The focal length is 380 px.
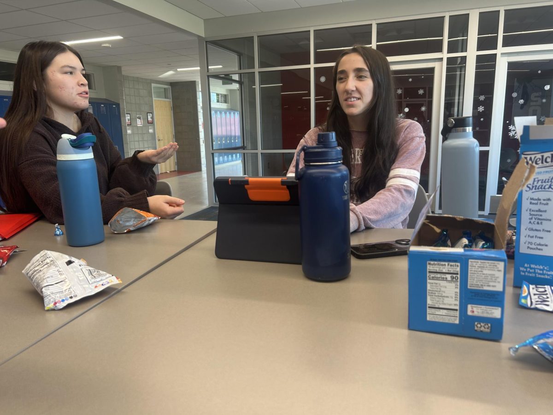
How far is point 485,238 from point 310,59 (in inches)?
186

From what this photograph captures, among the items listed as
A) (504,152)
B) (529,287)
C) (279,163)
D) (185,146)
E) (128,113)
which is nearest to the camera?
(529,287)

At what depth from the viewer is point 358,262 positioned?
0.84 meters

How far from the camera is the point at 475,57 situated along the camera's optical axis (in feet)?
14.0

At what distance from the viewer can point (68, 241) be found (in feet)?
3.33

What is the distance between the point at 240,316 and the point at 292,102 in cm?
494

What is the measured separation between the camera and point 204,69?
543cm

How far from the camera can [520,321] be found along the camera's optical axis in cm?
57

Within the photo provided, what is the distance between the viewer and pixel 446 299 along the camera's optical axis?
522mm

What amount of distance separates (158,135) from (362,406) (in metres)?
10.5

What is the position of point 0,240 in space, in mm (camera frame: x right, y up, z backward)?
(-815, -99, -1116)

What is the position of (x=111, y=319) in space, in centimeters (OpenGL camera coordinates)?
(-27, -19, -63)

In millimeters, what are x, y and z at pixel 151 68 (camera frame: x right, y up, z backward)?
(-2717, 3038, -8242)

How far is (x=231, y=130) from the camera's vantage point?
568cm

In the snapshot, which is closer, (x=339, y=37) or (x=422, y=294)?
(x=422, y=294)

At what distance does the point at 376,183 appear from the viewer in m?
1.43

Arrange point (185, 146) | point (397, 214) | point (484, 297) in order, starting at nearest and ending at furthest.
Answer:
point (484, 297) < point (397, 214) < point (185, 146)

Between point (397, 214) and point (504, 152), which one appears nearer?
point (397, 214)

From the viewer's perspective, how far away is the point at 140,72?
874cm

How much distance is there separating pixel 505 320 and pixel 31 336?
725mm

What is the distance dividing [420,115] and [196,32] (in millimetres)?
3177

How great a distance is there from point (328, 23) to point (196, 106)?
21.1 ft

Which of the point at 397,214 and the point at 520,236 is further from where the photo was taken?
the point at 397,214
